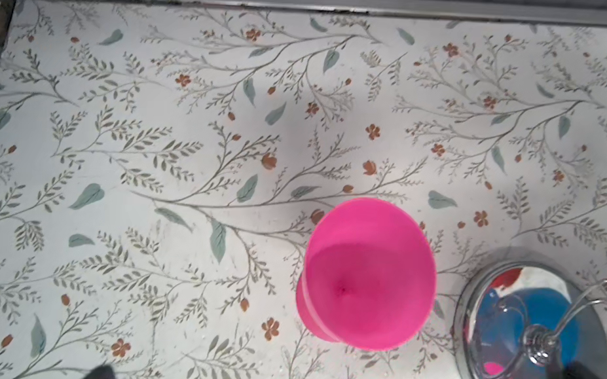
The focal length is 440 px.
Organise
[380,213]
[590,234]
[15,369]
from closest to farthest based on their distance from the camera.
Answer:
[380,213], [15,369], [590,234]

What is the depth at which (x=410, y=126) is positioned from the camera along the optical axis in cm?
47.8

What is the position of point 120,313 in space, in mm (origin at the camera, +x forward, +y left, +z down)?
(413, 158, 98)

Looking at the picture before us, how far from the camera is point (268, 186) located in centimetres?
45.1

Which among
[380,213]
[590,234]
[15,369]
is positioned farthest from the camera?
[590,234]

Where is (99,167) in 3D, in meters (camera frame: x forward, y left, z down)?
(0.446, 0.196, -0.023)

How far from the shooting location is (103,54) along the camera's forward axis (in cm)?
47.8

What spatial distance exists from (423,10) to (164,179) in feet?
1.16

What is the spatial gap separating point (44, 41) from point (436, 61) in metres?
0.43

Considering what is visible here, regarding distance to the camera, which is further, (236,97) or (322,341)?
(236,97)

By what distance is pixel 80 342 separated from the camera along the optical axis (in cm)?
40.6

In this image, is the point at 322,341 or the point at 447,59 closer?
the point at 322,341

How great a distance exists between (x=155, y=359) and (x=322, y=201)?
7.69 inches

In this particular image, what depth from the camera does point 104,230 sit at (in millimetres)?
431

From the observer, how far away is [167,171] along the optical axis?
0.45 meters

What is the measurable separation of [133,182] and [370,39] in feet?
0.97

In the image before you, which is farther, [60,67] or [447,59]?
[447,59]

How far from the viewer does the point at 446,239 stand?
0.45 metres

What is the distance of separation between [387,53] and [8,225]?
1.357ft

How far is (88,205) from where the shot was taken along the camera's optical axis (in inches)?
17.15

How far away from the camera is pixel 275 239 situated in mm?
437

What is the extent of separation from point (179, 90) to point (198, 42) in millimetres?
60

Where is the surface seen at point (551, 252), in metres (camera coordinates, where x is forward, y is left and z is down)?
(0.450, -0.259, 0.060)
